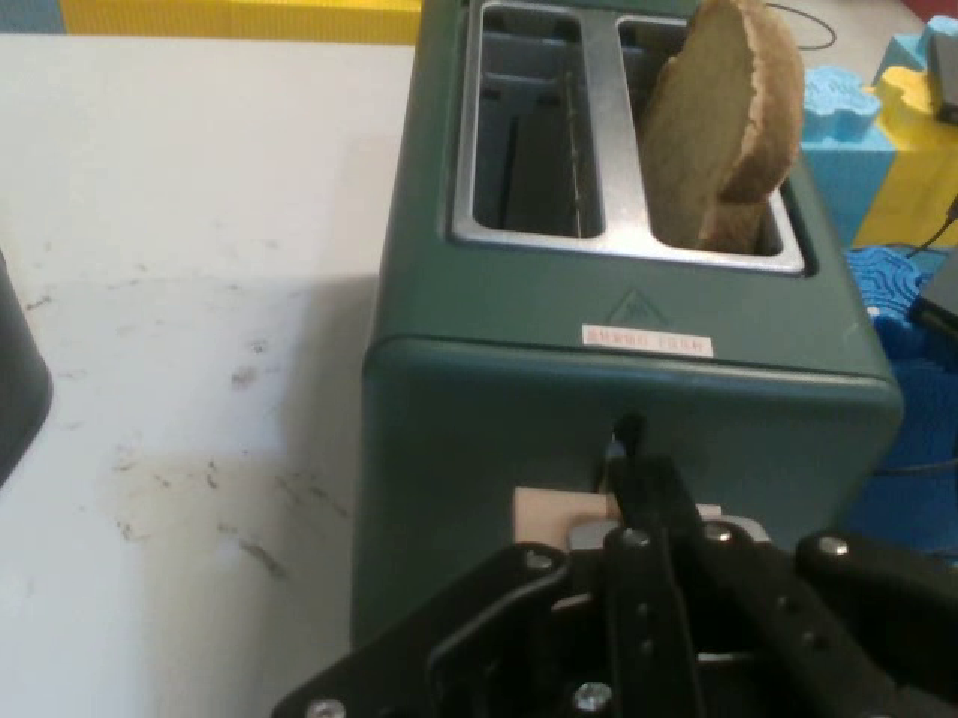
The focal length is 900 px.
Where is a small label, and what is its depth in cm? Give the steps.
Position in the image: (648, 340)
Edge pixels: (583, 335), (711, 347)
Size in the image = sqrt((711 - 583)^2 + (347 - 335)^2) = 129 px
Physical size: about 2.9 cm
Distance from the camera = focal length * physical size / size in the image = 900 * 2.9 / 129 = 20.2 cm
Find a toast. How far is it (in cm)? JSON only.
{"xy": [728, 126], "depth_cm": 24.7}
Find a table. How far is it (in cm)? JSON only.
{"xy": [196, 374], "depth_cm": 39.0}
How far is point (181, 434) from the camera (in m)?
0.37
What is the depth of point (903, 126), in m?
1.07
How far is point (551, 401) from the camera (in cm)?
20.1
